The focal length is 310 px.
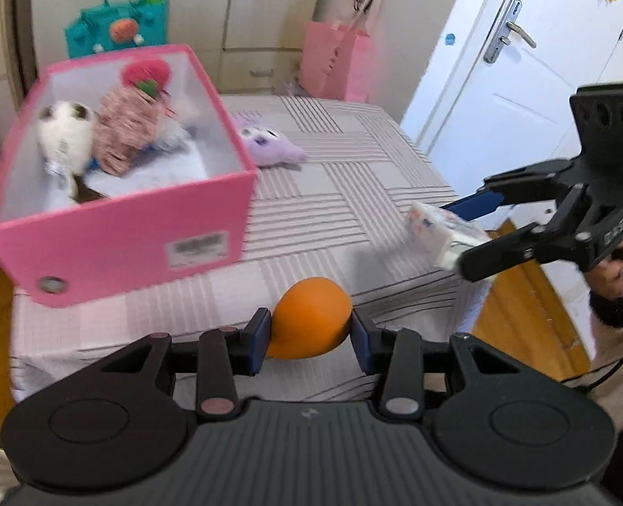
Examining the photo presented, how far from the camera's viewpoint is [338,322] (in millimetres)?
148

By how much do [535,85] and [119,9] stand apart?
1.281 meters

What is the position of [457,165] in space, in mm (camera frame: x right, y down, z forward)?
(505, -298, 978)

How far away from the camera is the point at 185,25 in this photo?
0.806 meters

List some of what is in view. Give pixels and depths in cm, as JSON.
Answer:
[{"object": "pink striped plush", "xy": [124, 129], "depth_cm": 26.5}, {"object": "purple plush", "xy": [268, 146], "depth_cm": 35.7}, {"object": "pink-and-grey striped cover", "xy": [346, 184], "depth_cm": 40.1}, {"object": "white door", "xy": [514, 87], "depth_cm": 73.4}, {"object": "white plush", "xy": [65, 137], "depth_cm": 23.9}, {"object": "orange soft ball", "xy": [310, 321], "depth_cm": 14.5}]

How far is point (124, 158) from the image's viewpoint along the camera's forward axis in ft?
0.951

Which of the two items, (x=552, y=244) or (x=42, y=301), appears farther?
(x=42, y=301)

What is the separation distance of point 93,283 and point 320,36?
1000mm

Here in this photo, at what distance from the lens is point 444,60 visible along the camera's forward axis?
24.49 inches

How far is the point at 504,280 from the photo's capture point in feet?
4.378

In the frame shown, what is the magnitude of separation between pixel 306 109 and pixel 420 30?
1.421 feet

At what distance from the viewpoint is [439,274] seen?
1.143 feet

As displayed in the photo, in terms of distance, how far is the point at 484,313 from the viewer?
3.882 feet

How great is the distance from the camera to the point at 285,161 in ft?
1.214

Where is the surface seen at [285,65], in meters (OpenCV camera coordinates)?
(-0.107, -0.777, 1.137)

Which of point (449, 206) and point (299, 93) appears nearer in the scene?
point (449, 206)

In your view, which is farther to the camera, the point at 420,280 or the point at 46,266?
the point at 420,280

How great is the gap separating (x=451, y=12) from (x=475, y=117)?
376 mm
